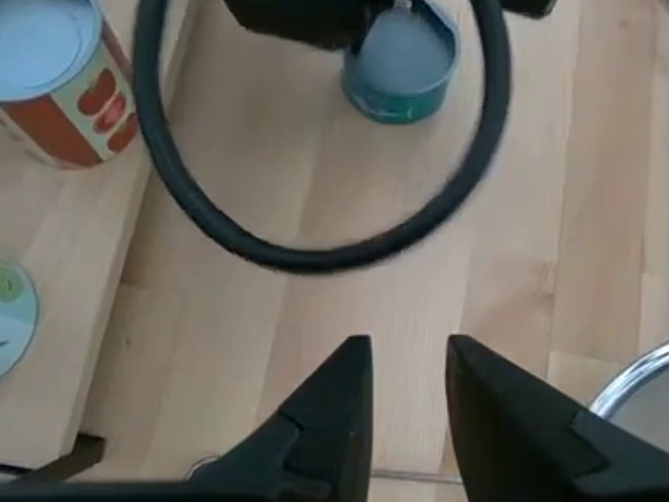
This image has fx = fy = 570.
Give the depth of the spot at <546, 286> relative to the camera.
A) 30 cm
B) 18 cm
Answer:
A
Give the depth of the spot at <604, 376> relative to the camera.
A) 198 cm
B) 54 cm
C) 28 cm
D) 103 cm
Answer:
C
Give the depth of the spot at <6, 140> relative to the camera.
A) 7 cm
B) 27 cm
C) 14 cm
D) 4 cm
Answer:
B
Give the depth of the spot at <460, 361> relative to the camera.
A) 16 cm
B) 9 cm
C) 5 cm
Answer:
B
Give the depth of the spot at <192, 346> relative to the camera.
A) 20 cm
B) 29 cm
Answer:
B
